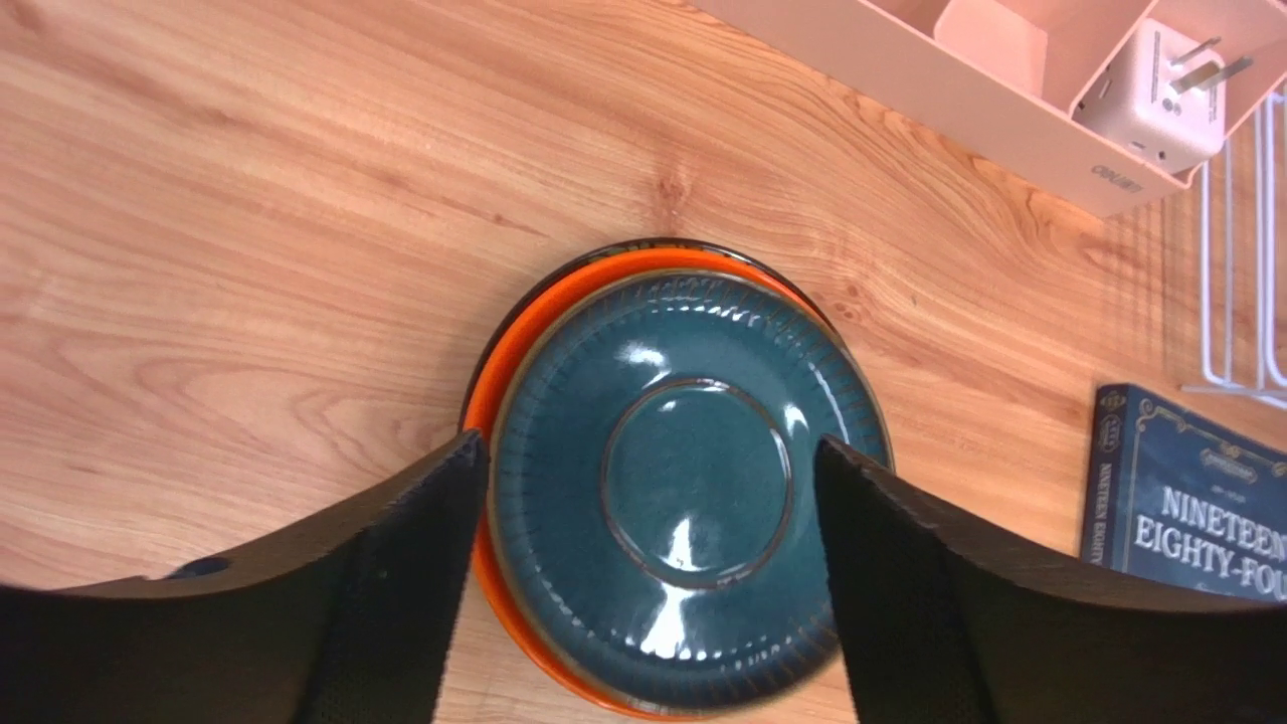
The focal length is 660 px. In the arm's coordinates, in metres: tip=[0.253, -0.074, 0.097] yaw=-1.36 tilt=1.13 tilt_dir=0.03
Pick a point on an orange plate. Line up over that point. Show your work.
Orange plate: pixel (596, 275)
Spot straight below the gripper: (591, 465)
Offset right in the picture ≈ 0.001 m
Offset up in the picture ≈ 0.061 m
Picture right, in the arm's axes = (cos(yaw), sin(yaw)) = (cos(-1.36), sin(-1.36)) = (0.209, -0.978)
Picture up, in the arm's axes = (-sin(yaw), cos(yaw)) = (0.978, 0.209)
Move = offset right × picture right + offset up × picture up = 0.001 × (0.209, -0.978) + 0.061 × (0.978, 0.209) = (0.060, 0.012) m
New position = tip + move = (0.253, -0.074) + (0.060, 0.012) = (0.313, -0.062) m
Length of the move = √(0.060² + 0.012²) = 0.061 m
Lined up already (within 0.02 m)? 0.061 ≥ 0.02, so no
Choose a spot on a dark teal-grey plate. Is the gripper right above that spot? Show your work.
Dark teal-grey plate: pixel (686, 383)
Spot straight below the gripper: (591, 465)
Offset right in the picture ≈ 0.030 m
Offset up in the picture ≈ 0.026 m
Picture right, in the arm's axes = (cos(yaw), sin(yaw)) = (cos(-1.36), sin(-1.36)) = (0.209, -0.978)
Picture up, in the arm's axes = (-sin(yaw), cos(yaw)) = (0.978, 0.209)
Move = offset right × picture right + offset up × picture up = 0.030 × (0.209, -0.978) + 0.026 × (0.978, 0.209) = (0.032, -0.024) m
New position = tip + move = (0.253, -0.074) + (0.032, -0.024) = (0.285, -0.098) m
Length of the move = √(0.032² + (-0.024)²) = 0.040 m
Lined up (within 0.02 m)? 0.040 ≥ 0.02, so no
